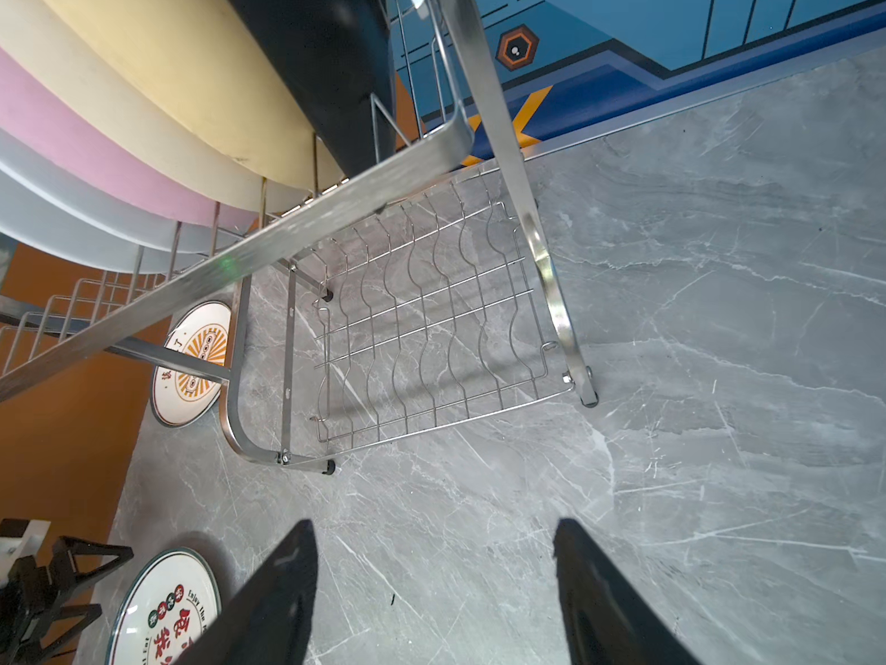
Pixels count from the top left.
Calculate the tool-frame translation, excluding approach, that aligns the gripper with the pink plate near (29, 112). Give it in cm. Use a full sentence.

To line the gripper up with the pink plate near (29, 112) in its own frame, it should move 10.9 cm to the left and 8.9 cm up.

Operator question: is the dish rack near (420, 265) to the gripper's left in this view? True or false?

true

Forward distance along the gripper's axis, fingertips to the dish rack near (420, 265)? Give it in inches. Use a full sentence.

Moving straight along its axis, the tool tip reaches the level of the dish rack near (420, 265) after 17.0 in.

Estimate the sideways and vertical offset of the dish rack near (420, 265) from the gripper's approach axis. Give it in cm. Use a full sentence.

To center the dish rack near (420, 265) on the tool axis, the gripper moves 1.4 cm to the left and 8.1 cm down.

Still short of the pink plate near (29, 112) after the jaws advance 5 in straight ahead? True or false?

false

